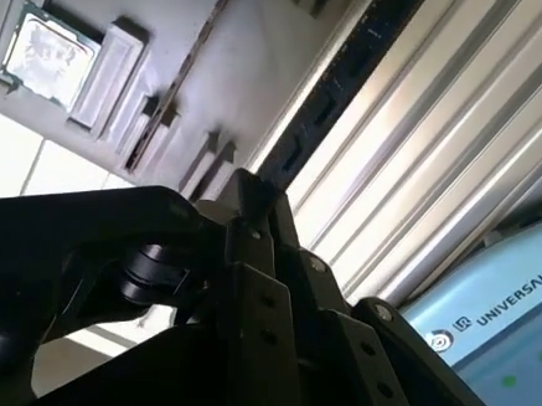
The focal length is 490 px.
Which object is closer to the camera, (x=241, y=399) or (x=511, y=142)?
(x=241, y=399)

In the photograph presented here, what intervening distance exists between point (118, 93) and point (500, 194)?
0.710ft

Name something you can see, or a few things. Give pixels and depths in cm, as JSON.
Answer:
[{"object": "ram", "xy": [350, 63], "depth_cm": 13.6}]

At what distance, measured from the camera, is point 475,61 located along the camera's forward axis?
25.2 cm

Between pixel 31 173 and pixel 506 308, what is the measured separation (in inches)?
11.03

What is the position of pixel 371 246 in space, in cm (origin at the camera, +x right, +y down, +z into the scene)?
(6.0, 2.6, 30.0)

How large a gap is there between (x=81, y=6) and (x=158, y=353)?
20.0 centimetres

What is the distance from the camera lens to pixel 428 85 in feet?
0.840

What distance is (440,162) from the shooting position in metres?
0.276

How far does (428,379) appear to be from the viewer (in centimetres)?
9.8

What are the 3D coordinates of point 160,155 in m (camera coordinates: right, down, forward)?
(-0.059, -0.025, 0.260)

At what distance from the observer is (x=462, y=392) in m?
0.096

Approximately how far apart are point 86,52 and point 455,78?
182mm

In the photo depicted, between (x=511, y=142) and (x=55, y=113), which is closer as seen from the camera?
(x=55, y=113)

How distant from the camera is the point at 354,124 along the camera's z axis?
0.867 feet

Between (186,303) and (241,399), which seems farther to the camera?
(186,303)

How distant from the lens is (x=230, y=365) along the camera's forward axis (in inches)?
2.77

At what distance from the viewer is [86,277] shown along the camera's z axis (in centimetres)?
9.0
